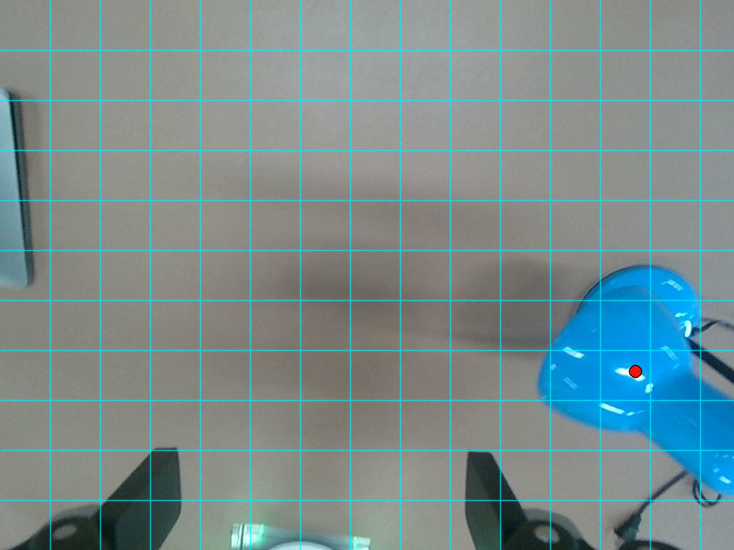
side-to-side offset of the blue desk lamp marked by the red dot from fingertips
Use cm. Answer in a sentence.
Relative to the jaws, the side-to-side position of the blue desk lamp marked by the red dot is 19.2 cm to the right.
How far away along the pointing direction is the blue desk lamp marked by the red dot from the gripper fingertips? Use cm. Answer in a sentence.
In the pointing direction, the distance still to close between the jaws and the blue desk lamp marked by the red dot is 15.1 cm.
